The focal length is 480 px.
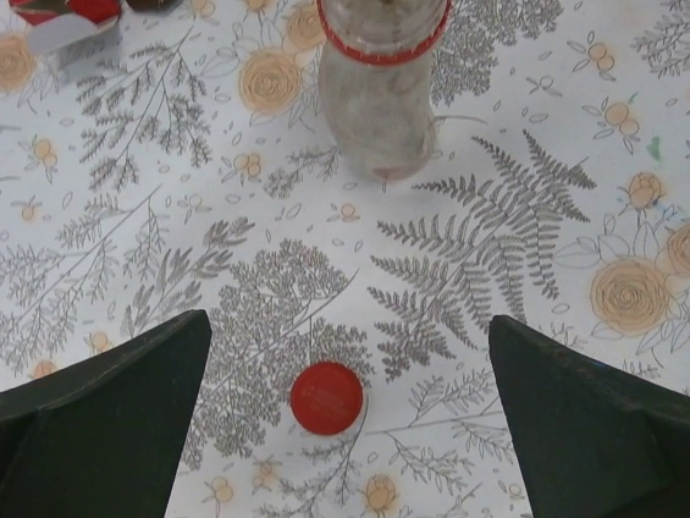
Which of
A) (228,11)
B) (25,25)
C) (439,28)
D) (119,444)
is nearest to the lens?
(119,444)

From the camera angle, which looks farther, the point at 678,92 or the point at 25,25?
the point at 25,25

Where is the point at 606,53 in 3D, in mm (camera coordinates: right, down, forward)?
(144, -113, 261)

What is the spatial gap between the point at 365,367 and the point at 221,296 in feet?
0.31

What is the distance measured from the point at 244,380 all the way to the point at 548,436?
0.687ft

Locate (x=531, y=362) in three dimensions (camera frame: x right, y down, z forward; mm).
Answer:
(45, 25, 113)

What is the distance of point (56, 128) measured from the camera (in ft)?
1.02

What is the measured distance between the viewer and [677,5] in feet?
0.84

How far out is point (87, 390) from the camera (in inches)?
3.29

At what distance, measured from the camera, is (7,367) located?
12.16 inches

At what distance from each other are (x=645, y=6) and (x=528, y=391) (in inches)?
9.97

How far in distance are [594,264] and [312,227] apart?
0.16 metres

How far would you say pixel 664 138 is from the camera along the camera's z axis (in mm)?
253

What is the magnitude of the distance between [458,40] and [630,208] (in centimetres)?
13.3

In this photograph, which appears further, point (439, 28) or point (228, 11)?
point (228, 11)

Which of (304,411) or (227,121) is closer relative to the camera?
(304,411)

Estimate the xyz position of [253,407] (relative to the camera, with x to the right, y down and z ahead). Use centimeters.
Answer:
(-5.4, 8.7, 28.1)

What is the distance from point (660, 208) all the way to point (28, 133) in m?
0.39

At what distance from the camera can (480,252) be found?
26.5cm

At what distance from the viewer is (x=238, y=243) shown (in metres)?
0.29

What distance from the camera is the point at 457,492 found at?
0.26 meters

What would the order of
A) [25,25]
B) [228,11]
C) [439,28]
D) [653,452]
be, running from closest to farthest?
[653,452] → [439,28] → [228,11] → [25,25]

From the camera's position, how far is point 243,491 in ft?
0.92
